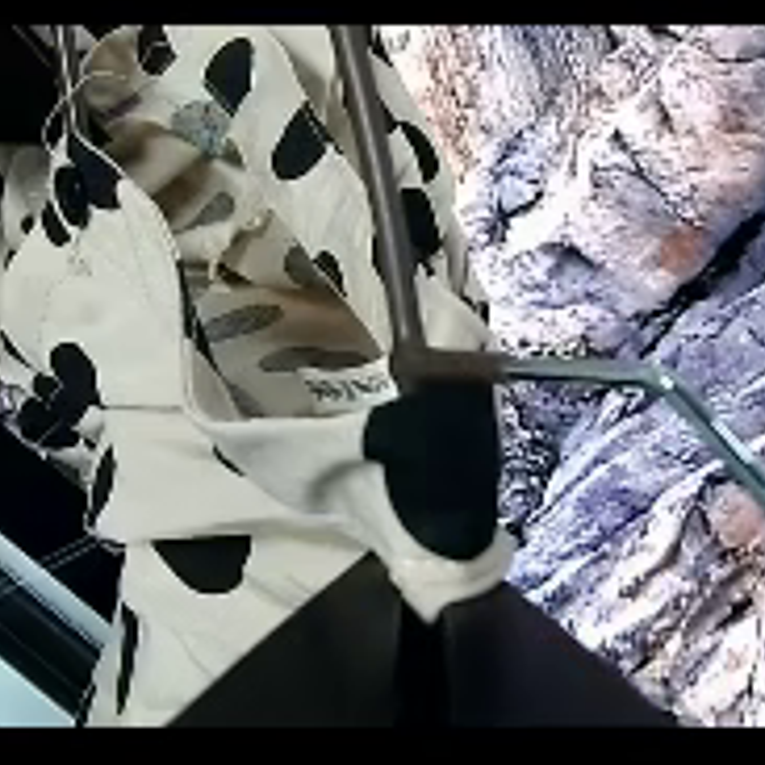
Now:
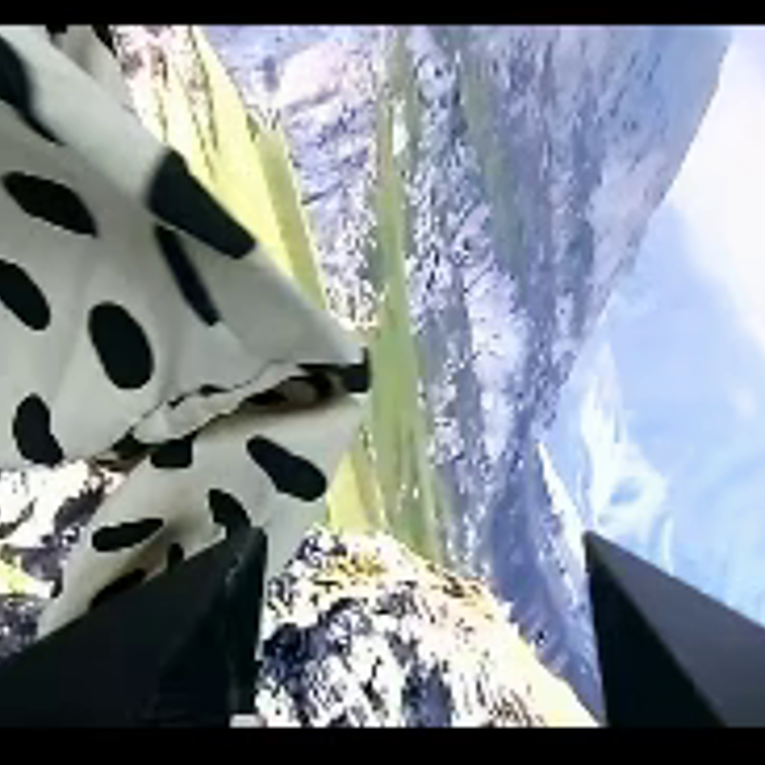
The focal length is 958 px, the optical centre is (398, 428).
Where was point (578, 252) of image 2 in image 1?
out of view
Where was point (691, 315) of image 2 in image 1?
out of view
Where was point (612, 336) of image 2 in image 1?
out of view
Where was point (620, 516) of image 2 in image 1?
out of view
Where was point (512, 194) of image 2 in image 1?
out of view
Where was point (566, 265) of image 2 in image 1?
out of view
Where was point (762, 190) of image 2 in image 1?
out of view
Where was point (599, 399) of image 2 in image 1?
out of view
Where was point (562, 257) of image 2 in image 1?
out of view
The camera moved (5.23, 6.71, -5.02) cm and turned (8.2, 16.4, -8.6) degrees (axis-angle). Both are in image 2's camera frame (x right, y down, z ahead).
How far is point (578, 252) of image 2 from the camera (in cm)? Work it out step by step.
In image 1: out of view, so can't triangulate
Depth ≈ 57.0 cm
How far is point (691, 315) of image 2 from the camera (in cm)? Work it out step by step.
In image 1: out of view, so can't triangulate
Depth ≈ 57.9 cm
